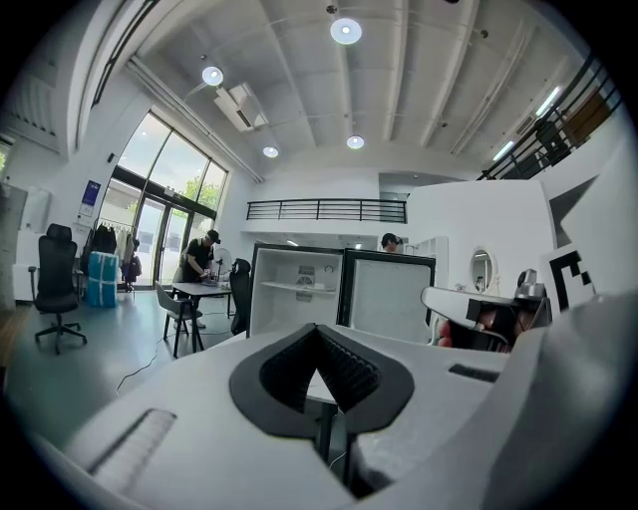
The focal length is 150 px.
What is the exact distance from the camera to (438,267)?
7.631 ft

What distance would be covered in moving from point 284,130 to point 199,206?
11.985 ft

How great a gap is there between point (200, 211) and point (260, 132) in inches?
127.94

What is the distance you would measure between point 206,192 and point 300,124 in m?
3.678

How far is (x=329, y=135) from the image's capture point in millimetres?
4430

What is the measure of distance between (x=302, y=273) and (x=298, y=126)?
5.329 meters

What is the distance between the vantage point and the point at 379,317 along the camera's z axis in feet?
1.667

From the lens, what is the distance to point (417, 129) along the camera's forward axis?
11.906ft

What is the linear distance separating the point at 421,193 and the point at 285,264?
4165 millimetres

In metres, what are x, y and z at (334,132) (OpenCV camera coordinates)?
(0.540, -4.061, 4.288)

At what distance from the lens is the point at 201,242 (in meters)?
1.935

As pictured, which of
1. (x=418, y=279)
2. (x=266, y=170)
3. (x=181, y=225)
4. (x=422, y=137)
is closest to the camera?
(x=418, y=279)

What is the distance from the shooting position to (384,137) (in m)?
4.296

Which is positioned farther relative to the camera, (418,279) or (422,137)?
(422,137)

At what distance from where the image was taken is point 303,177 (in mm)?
5173

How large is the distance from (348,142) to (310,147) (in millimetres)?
1764

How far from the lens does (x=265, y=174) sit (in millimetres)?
5490

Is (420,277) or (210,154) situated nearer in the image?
(420,277)

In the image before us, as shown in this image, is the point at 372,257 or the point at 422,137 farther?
the point at 422,137

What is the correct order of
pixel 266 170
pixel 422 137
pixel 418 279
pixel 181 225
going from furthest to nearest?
pixel 266 170 → pixel 422 137 → pixel 181 225 → pixel 418 279

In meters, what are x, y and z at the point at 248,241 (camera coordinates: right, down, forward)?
(-2.759, -0.434, 5.620)

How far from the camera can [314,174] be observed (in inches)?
200.78

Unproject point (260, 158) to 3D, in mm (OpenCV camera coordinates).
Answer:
(-2343, -3809, 5301)
